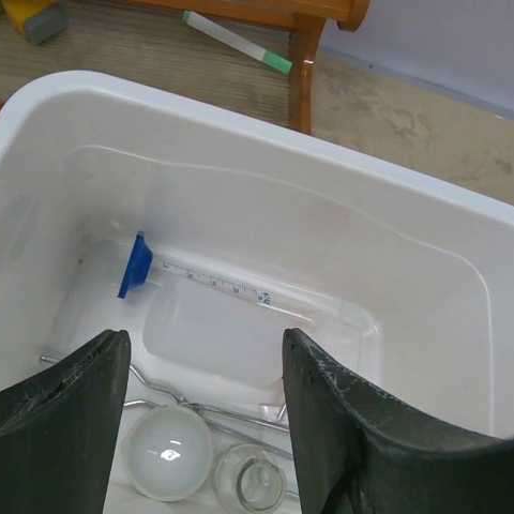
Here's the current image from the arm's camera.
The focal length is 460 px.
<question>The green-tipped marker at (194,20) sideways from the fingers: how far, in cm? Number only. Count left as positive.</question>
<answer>+2.7</answer>
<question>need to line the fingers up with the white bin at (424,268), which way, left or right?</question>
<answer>right</answer>
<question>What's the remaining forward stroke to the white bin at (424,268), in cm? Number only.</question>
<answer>13.6</answer>
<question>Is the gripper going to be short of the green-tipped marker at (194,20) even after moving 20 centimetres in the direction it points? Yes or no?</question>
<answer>yes</answer>
